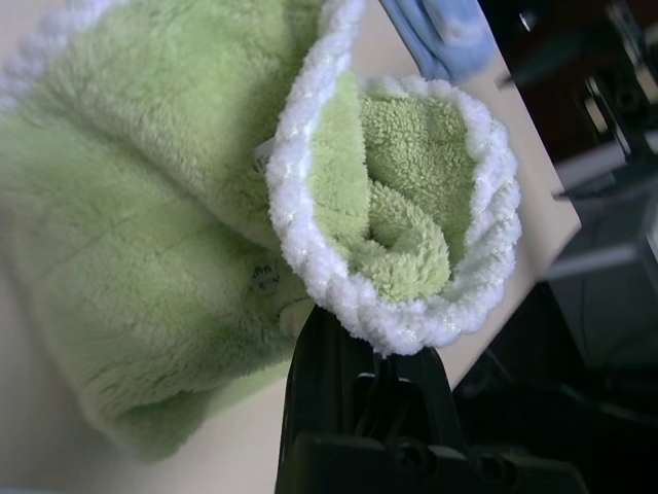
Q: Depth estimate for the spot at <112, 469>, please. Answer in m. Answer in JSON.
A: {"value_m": 0.162}
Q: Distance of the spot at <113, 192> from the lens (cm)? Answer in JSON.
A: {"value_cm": 18.4}
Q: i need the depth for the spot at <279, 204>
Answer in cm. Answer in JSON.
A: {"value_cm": 13.5}
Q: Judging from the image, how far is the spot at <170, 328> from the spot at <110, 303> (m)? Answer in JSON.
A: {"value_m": 0.028}
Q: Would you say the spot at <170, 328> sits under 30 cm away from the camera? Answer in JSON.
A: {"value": true}
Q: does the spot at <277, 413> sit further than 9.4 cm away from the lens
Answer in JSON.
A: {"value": true}
